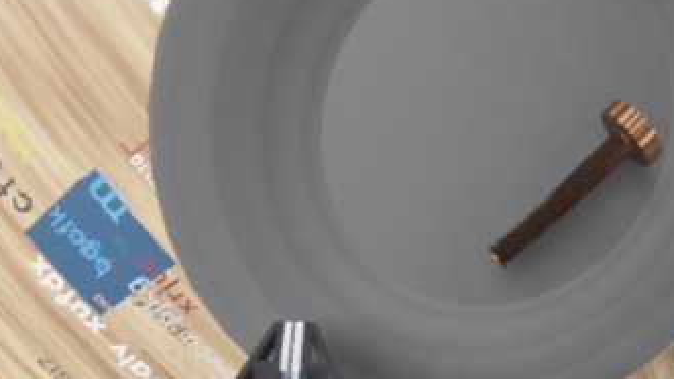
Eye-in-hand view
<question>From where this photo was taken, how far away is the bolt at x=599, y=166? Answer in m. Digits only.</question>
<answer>0.139</answer>
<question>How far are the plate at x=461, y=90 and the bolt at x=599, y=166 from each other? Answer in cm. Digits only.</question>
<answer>5.1</answer>
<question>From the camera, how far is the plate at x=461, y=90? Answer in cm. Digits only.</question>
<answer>14.6</answer>
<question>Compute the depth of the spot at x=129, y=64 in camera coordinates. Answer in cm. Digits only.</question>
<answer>14.4</answer>
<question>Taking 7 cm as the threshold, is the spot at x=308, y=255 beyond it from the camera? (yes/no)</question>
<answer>yes</answer>
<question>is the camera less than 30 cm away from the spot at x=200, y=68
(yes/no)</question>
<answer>yes</answer>
